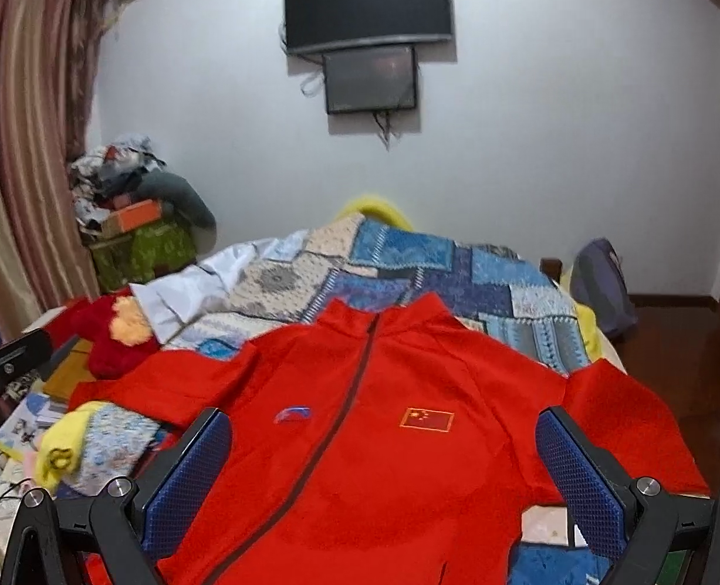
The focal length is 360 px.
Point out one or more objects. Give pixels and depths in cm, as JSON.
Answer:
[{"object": "patchwork bed", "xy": [426, 270], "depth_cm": 84.5}]

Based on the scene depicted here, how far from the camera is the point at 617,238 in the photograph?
58.84 inches

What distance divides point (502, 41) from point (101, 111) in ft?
7.576

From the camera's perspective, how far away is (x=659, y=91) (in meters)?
1.106

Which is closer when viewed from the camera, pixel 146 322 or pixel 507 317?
pixel 507 317

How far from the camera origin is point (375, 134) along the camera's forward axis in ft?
5.034

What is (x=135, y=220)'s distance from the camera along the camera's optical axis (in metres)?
1.407

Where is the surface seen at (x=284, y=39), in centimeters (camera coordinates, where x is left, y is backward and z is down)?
(37.5, -137.5, -119.6)

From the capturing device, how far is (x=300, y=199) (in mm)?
1732

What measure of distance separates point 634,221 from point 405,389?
1.731 m

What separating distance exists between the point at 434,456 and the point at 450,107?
1491mm

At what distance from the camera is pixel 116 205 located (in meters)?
1.340

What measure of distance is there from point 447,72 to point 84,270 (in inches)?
79.86

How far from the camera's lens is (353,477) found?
34.9 cm

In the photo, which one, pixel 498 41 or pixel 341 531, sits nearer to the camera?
pixel 341 531

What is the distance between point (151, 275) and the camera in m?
1.545

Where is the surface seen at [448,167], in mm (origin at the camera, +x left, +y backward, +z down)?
(-398, -1541, -573)

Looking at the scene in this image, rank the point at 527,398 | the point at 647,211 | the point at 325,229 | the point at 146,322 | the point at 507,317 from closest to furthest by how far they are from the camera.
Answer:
the point at 527,398, the point at 507,317, the point at 146,322, the point at 325,229, the point at 647,211
